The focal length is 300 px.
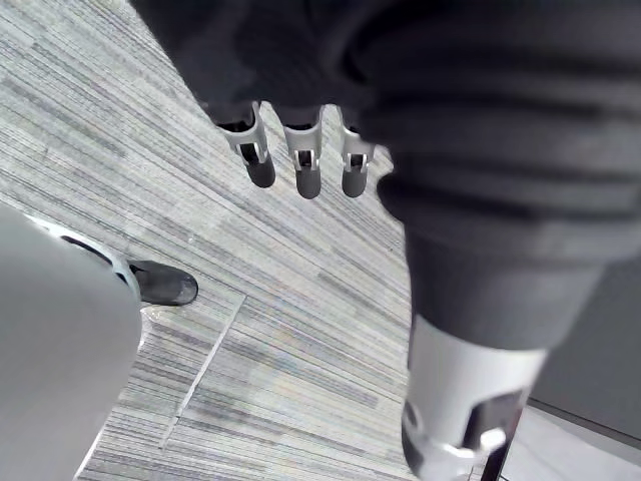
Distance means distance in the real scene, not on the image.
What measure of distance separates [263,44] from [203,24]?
0.045 ft

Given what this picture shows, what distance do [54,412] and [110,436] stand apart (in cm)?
49.2

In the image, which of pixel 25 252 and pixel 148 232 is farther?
pixel 148 232

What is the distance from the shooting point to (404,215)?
0.213 feet

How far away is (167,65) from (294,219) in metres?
0.366

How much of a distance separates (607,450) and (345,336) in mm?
776

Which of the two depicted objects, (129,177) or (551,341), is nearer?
(551,341)

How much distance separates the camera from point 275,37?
6.3 cm

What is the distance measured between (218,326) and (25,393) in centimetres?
48.9

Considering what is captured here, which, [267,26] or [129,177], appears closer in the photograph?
[267,26]

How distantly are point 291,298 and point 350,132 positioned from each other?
56.9cm

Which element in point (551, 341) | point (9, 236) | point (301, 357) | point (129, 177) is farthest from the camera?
point (301, 357)

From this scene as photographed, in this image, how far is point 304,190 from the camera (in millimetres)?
192

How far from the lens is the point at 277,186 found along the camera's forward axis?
25.74 inches

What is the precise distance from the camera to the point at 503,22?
0.143 ft

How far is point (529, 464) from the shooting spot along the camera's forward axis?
3.095ft

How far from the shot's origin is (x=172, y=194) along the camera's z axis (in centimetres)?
54.7

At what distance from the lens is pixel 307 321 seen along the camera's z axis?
2.267ft

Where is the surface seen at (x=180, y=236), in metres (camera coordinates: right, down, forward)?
(-0.274, -0.026, 0.553)

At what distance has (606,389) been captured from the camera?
545 millimetres

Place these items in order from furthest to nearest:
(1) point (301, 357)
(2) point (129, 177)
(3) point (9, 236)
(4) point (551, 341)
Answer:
(1) point (301, 357)
(2) point (129, 177)
(3) point (9, 236)
(4) point (551, 341)

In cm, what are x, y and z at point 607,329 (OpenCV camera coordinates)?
(54.2, 15.2, 58.8)

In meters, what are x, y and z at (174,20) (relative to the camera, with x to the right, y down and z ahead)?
(-0.034, -0.051, 0.066)
